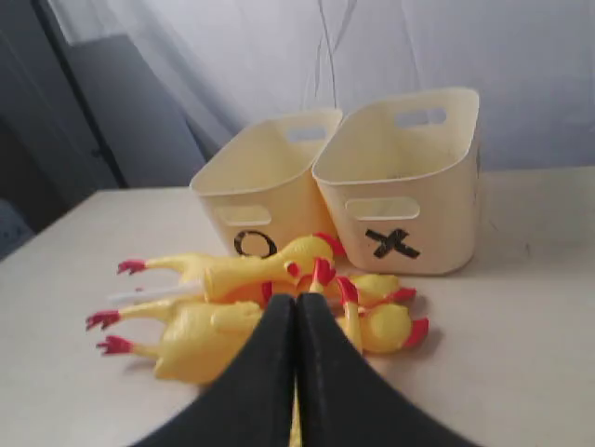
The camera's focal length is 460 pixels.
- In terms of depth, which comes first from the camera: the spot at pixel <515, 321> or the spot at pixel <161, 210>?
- The spot at pixel <515, 321>.
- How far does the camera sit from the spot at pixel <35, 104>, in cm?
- Approximately 178.4 cm.
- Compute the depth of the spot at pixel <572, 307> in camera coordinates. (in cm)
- Approximately 44.2 cm.
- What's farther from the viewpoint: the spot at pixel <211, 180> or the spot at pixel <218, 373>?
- The spot at pixel <211, 180>.
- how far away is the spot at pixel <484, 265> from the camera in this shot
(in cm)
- Approximately 52.3 cm.
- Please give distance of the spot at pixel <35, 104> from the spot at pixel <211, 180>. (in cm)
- Approximately 148.4 cm.
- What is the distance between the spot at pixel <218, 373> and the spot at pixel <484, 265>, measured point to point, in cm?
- Approximately 31.5 cm.
